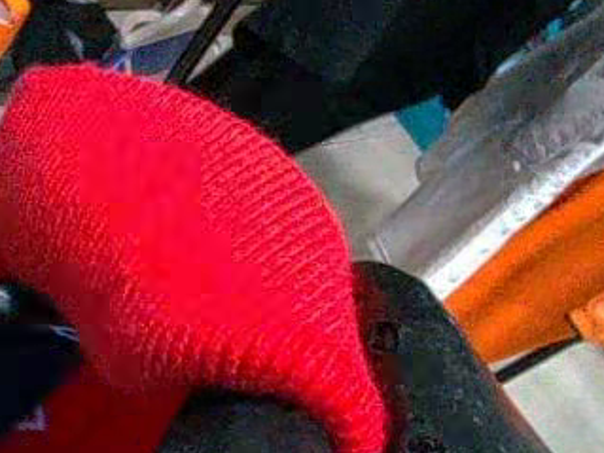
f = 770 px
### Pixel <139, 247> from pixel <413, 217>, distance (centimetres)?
85.7

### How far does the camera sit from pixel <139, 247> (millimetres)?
70

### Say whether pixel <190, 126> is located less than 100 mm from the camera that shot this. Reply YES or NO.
YES

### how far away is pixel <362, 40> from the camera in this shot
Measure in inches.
26.2

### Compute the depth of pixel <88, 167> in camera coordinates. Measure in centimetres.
7.5

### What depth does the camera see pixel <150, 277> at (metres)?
0.069

